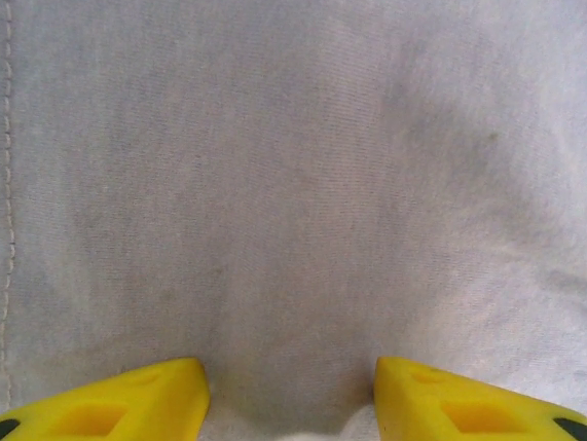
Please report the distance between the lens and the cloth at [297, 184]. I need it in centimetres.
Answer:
approx. 8 centimetres
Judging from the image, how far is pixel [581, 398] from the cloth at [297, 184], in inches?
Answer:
approx. 4 inches
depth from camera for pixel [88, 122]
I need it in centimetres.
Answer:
approx. 7 centimetres
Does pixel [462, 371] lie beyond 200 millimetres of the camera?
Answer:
no
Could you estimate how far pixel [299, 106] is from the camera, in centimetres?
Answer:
approx. 8 centimetres
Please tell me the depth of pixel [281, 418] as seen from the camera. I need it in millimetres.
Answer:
approx. 93 millimetres
